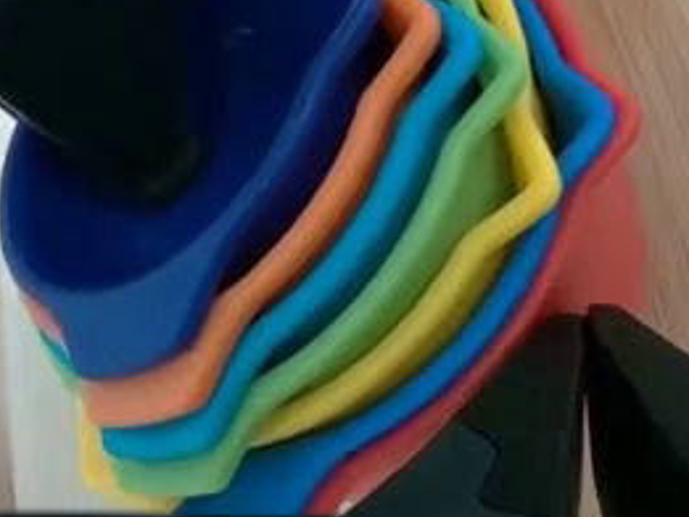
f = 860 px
Prompt: If I'm looking through this camera, how far away is point x=101, y=309?
Response: 110 millimeters

Prompt: For point x=648, y=455 and point x=497, y=262, whose distance to the camera is larger?
Response: Point x=497, y=262

Prompt: What is the distance between the camera and point x=312, y=191?
Response: 105 millimeters

Prompt: Determine the distance from point x=479, y=196 to point x=312, y=191.
Response: 20 millimeters

Prompt: Could you tell me how far apart point x=497, y=262 and point x=199, y=333 really are?
Response: 37 millimeters

Prompt: Say the depth of point x=479, y=196.
Response: 103 millimeters

Prompt: Estimate the camera's range to point x=347, y=302.
Response: 106 millimeters

